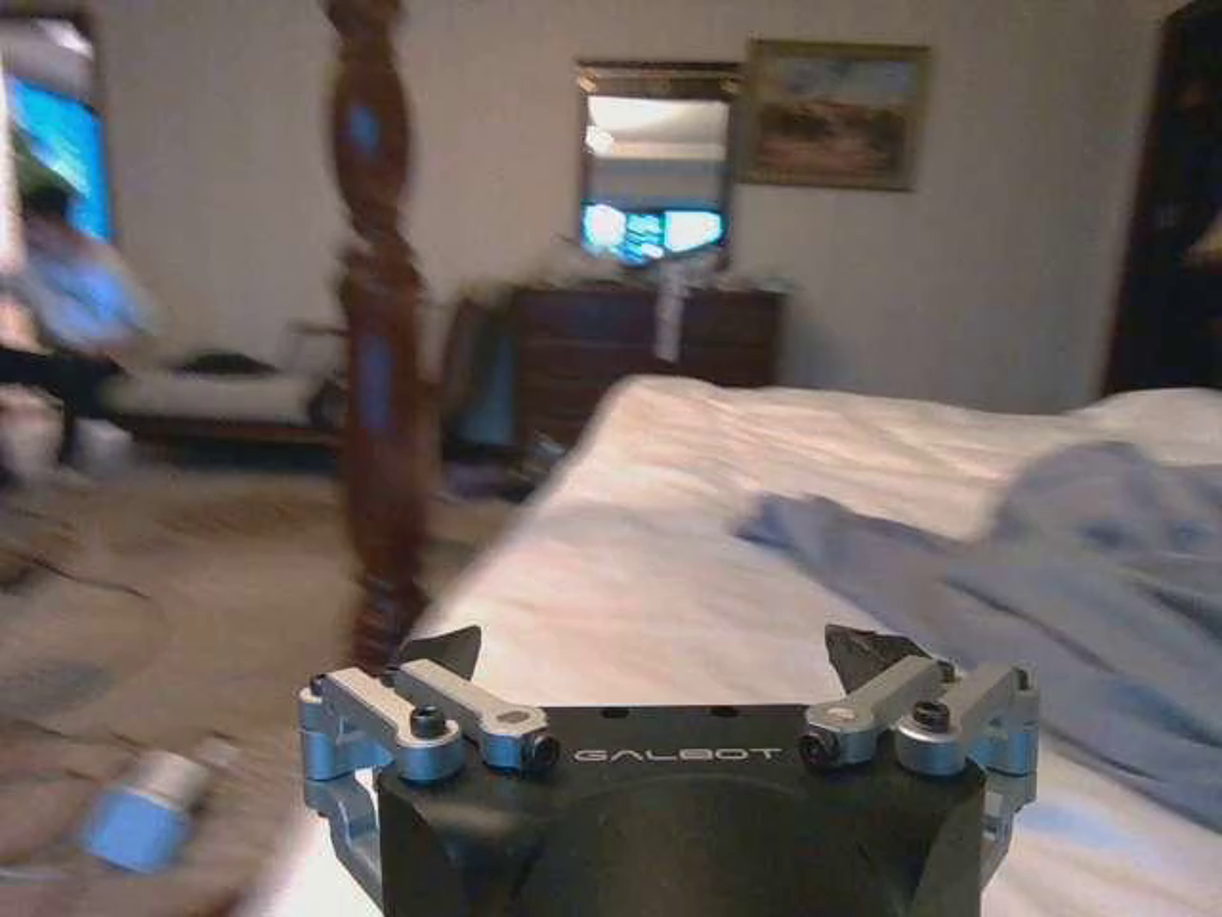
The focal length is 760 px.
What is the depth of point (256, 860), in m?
1.090
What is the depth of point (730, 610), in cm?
45.4
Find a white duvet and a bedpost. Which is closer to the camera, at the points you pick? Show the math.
White duvet: pixel (621, 597), depth ≈ 47.1 cm
Bedpost: pixel (379, 285), depth ≈ 70.5 cm
Comparison: 47.1 < 70.5
Answer: white duvet
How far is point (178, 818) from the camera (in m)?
1.074
